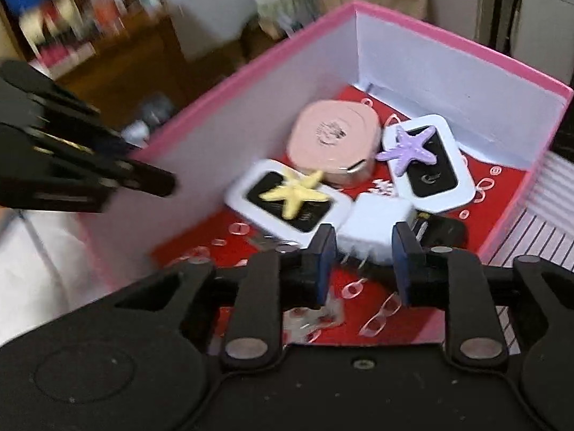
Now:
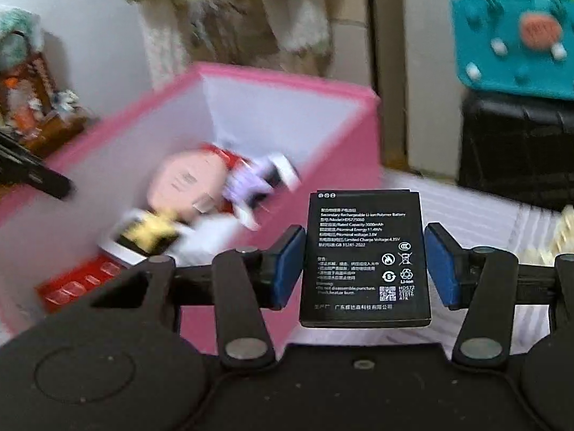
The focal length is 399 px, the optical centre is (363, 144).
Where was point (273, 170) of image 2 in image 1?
[432, 134]
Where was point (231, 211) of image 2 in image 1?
[385, 177]
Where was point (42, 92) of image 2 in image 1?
out of view
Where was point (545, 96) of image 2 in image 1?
out of view
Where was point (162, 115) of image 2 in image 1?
[307, 55]
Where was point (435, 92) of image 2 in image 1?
[547, 30]
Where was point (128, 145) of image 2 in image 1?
[267, 90]
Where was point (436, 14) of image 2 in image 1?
out of view
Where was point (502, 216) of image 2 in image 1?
out of view
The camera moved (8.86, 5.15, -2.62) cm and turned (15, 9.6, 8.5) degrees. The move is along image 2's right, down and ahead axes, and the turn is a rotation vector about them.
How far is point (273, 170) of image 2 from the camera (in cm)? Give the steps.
In image 1: (432, 134)
Lens distortion: small
Corrected for the turn = (432, 134) rotated by (-15, -9.6, -8.5) degrees = (371, 234)
Disparity in x = 371 − 273 = 98 px
Pixels from centre = 371 − 363 = 8 px
Depth = (focal length × move right − pixels from centre × move ahead) / disparity = (399 × 8.86 − 8 × (-2.62)) / 98 = (3535.14 − (-20.96)) / 98 = 3556.1 / 98 = 36.3 cm
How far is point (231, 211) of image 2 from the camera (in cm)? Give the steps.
In image 1: (385, 177)
Lens distortion: too large to triangulate
Estimated depth ≈ 33.4 cm
